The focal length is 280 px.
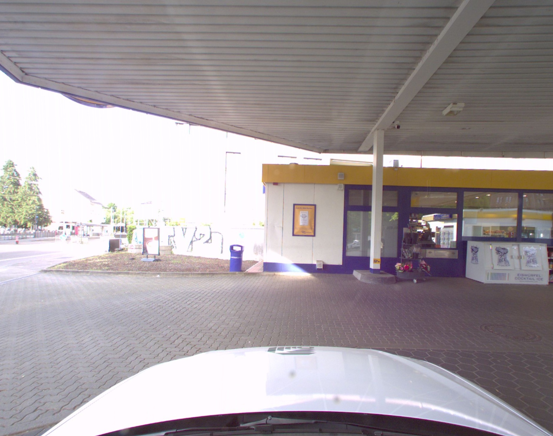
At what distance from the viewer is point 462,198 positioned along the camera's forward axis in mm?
11105

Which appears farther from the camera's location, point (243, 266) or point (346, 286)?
point (243, 266)

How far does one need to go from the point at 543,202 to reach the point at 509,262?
5979 millimetres

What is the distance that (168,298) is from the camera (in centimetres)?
646

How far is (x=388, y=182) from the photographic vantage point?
9129mm

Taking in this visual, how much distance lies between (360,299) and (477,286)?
385 centimetres

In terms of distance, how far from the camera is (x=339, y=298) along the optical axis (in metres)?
6.26

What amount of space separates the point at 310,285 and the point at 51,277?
9335 millimetres

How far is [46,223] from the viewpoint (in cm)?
6806

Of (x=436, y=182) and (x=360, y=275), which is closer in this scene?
(x=360, y=275)

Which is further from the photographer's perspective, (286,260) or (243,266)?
(243,266)

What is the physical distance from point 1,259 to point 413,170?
21.6 metres

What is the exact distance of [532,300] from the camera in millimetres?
6063

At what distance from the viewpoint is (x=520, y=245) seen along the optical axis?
7992mm

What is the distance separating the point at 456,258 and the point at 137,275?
10.7 m

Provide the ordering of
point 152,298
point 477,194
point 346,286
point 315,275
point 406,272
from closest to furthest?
point 152,298 → point 346,286 → point 406,272 → point 315,275 → point 477,194

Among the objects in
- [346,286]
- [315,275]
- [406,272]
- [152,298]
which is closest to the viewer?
[152,298]

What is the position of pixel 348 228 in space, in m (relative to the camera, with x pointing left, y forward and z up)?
(-2.41, 9.29, -0.34)

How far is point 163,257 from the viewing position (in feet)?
51.8

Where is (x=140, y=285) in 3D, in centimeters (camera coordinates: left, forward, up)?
(392, 822, -193)

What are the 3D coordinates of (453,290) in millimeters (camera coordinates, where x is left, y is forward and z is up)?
(-4508, 6944, -1819)

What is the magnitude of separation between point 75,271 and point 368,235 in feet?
35.2

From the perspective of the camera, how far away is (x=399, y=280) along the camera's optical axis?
8.11 metres
